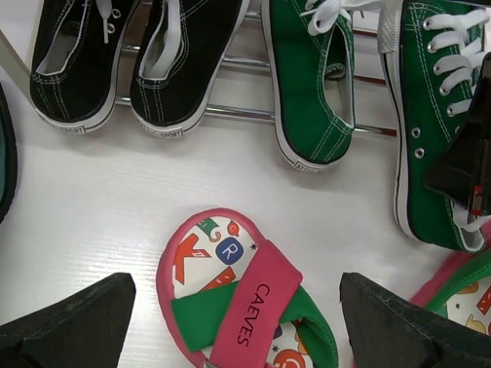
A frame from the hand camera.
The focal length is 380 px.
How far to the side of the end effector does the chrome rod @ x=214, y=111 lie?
Left: 1.2 inches.

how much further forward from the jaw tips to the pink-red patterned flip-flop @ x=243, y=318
~1.9 inches.

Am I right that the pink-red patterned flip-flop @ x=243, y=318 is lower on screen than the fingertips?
Yes.

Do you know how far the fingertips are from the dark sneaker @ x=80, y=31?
~10.0 inches.

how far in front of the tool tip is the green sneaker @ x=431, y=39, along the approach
~8.9 inches.

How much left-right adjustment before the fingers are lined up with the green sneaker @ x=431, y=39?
Right: 5.8 inches.

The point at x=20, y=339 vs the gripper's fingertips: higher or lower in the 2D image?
Lower.

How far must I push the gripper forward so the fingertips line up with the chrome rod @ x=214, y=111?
~10.5 inches.

